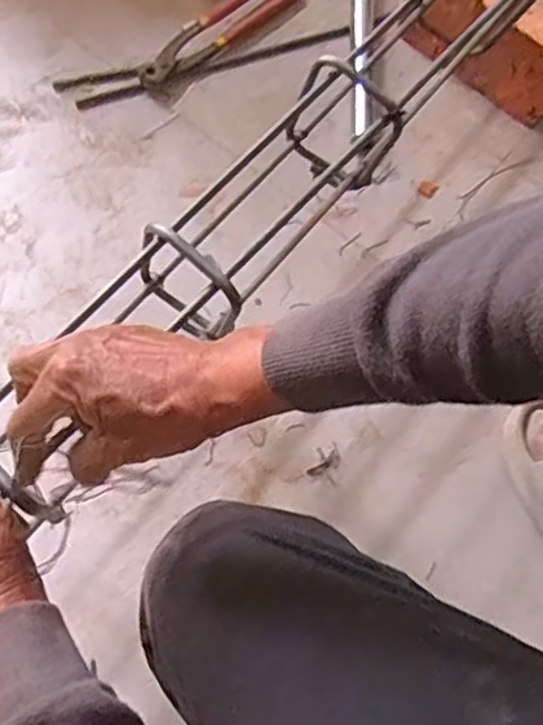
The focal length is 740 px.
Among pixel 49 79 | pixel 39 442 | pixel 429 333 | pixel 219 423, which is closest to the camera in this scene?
pixel 429 333

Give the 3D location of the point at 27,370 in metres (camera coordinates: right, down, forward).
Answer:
(-0.138, 0.005, 0.414)

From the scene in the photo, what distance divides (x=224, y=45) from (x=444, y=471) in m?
0.508

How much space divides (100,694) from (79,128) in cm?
59.0

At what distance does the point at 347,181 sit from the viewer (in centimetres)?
64.6

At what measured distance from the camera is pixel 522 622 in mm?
615

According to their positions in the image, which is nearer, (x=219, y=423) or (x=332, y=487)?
(x=219, y=423)

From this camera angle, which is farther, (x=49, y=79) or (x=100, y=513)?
(x=49, y=79)

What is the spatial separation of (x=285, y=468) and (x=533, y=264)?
0.422m

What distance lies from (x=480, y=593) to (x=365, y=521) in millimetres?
108

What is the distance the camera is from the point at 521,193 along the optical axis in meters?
0.774

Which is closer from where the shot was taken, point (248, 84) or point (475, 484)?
point (475, 484)

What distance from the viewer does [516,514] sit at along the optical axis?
2.079 ft

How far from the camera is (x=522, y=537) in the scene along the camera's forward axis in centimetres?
63.0

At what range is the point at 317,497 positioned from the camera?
2.129ft

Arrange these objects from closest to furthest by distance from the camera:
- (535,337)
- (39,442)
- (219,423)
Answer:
1. (535,337)
2. (219,423)
3. (39,442)

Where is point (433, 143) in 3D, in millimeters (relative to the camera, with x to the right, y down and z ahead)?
(169, -230, 781)

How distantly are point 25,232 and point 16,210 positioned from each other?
2.8 cm

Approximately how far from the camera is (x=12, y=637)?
14.06 inches

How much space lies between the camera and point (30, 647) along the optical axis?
0.357 m

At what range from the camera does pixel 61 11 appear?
80.8 centimetres

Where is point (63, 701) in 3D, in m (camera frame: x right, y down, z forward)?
(-0.095, 0.154, 0.338)

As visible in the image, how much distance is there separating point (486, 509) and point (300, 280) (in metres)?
0.266
